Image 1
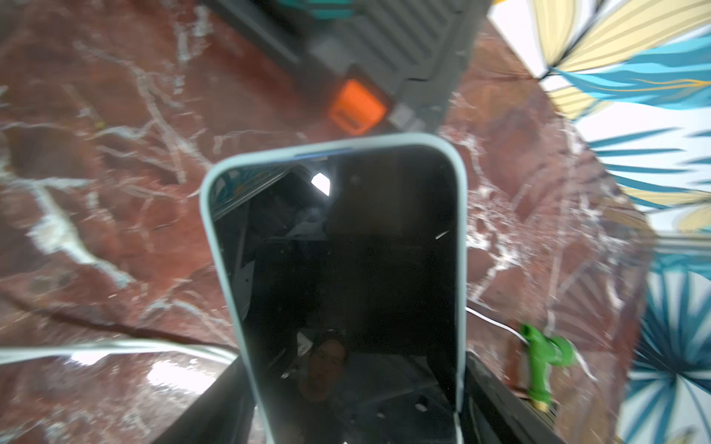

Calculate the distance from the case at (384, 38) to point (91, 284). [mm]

Around 280 millimetres, point to point.

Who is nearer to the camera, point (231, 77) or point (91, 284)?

Point (91, 284) is nearer.

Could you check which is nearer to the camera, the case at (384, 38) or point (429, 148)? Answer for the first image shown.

It's point (429, 148).

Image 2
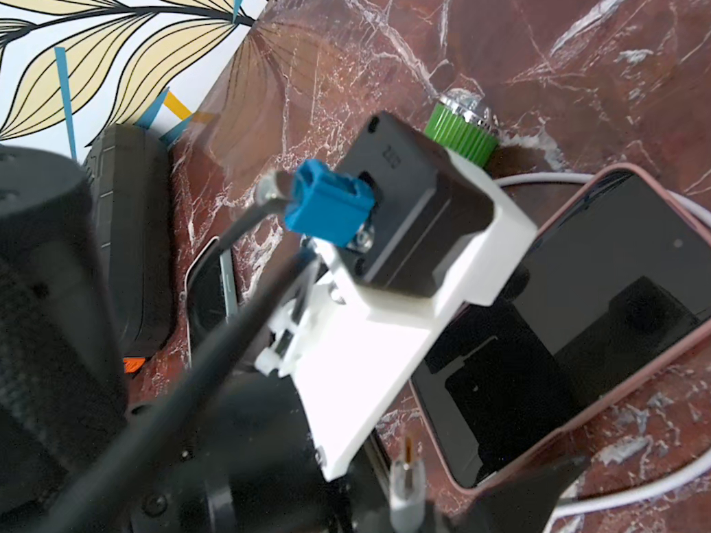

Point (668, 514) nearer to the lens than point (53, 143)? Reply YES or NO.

YES

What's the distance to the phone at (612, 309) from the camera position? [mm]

Maybe 180 millimetres.

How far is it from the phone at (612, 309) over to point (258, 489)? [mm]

That's roughly 147 millimetres.

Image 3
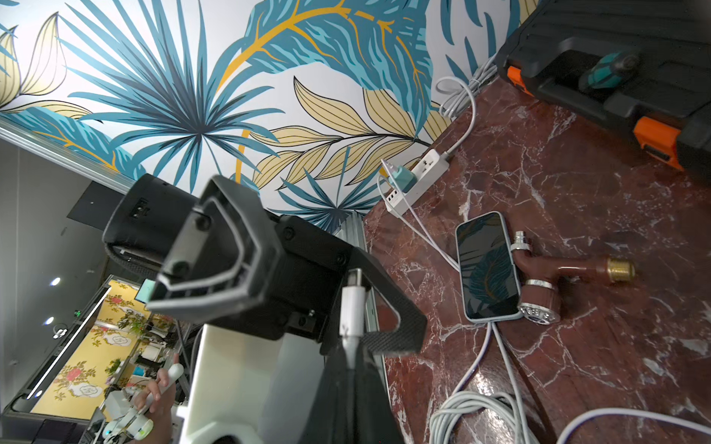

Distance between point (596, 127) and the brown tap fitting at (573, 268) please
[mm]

roughly 192 millimetres

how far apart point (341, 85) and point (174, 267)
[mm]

561 millimetres

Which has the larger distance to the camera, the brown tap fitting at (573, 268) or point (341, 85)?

It would be point (341, 85).

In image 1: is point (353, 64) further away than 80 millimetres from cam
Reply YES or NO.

YES

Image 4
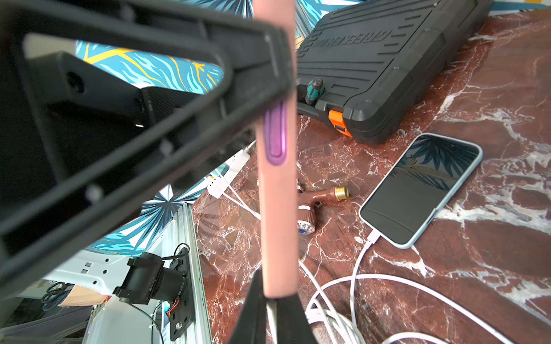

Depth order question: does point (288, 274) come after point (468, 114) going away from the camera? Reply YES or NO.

NO

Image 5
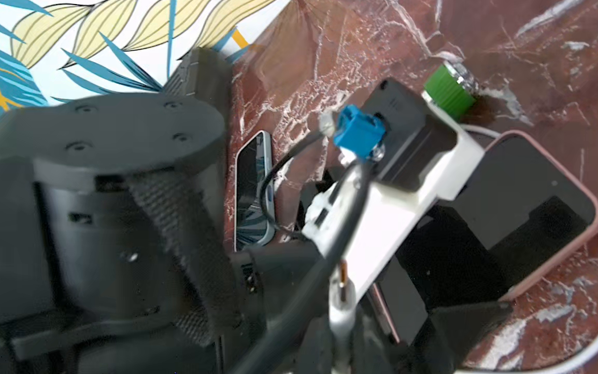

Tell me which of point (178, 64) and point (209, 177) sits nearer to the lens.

I'd say point (209, 177).

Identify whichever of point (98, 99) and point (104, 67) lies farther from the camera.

point (104, 67)

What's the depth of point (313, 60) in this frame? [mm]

Somewhere near 464 millimetres.

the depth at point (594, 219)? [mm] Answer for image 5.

The depth is 171 millimetres.

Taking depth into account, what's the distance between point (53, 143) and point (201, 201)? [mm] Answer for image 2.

Somewhere around 240 millimetres.

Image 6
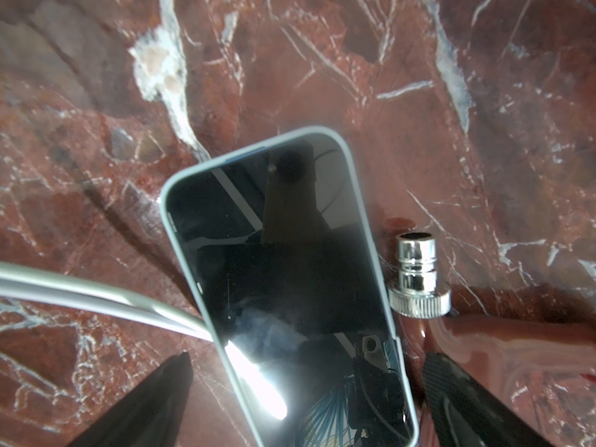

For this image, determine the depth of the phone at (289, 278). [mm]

Somewhere near 102 millimetres.

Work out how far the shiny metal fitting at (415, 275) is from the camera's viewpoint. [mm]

Somewhere near 97 millimetres.

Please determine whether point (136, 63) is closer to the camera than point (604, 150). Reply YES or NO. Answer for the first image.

YES

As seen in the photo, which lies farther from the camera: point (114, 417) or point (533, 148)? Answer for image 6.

The farther one is point (533, 148).

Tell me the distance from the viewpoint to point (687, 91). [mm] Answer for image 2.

184 millimetres or so.

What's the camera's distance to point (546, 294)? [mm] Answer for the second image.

The depth is 203 millimetres.

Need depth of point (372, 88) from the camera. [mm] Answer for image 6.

It's 97 millimetres away.

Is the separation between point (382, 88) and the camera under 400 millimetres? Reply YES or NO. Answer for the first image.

YES

